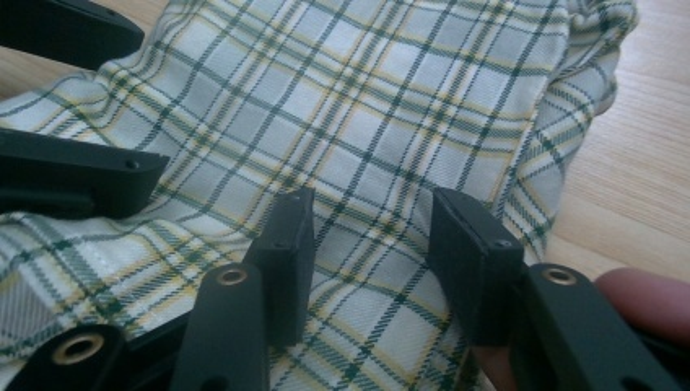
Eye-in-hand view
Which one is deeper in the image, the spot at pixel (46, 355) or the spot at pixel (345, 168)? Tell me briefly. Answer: the spot at pixel (345, 168)
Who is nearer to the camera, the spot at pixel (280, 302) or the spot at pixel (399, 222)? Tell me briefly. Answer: Closer: the spot at pixel (280, 302)
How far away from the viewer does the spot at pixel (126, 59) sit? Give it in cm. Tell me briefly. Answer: About 12.4 centimetres.
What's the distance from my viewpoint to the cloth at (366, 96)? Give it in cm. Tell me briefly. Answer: It's 12.2 centimetres away.
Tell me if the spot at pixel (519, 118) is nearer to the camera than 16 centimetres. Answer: Yes.
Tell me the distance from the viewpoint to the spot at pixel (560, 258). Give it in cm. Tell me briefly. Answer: The depth is 11.4 centimetres.
